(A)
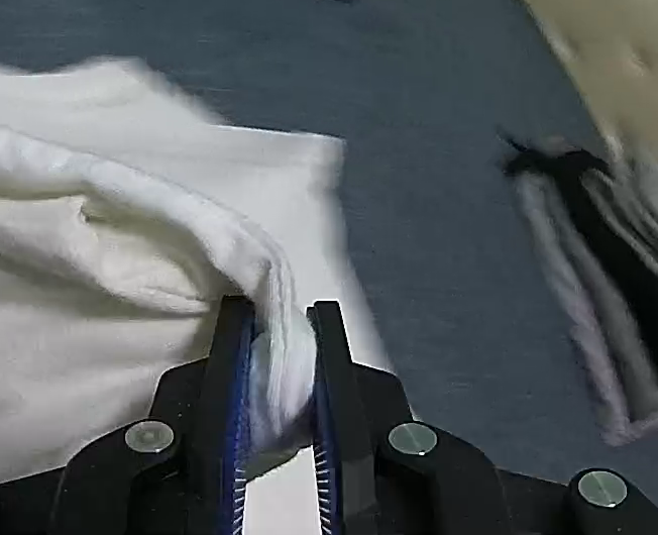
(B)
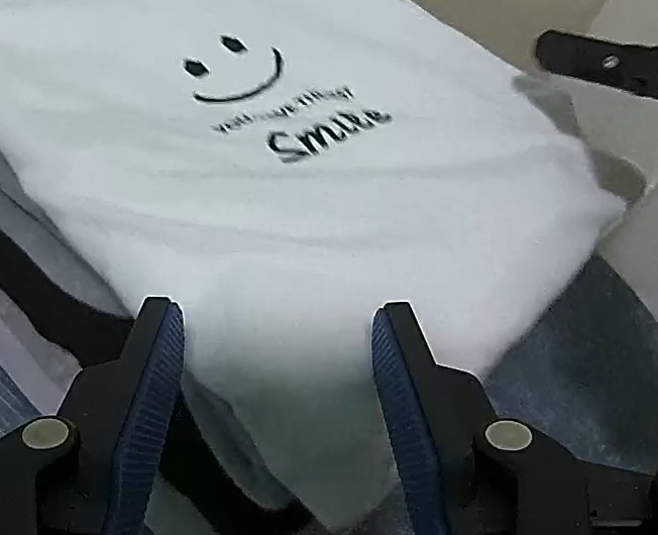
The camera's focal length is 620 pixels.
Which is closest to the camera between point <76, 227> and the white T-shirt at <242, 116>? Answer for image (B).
point <76, 227>
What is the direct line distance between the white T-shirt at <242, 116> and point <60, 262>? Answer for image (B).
8.9 centimetres
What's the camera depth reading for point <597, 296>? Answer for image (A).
58.8 centimetres
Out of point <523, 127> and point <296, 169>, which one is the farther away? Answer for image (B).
point <523, 127>
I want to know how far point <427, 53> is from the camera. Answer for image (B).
25.6 centimetres
